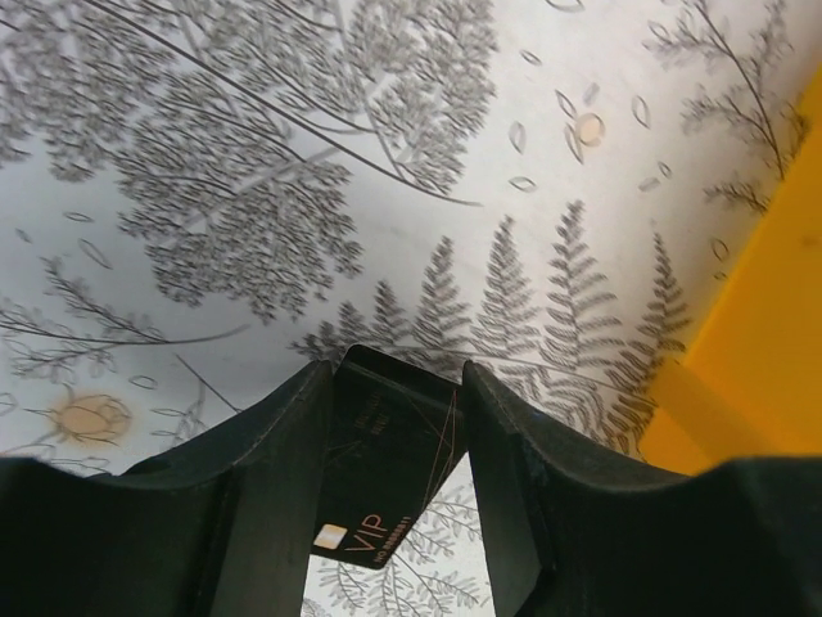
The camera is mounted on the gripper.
From the end effector fingertips to the dark credit card it is two centimetres.
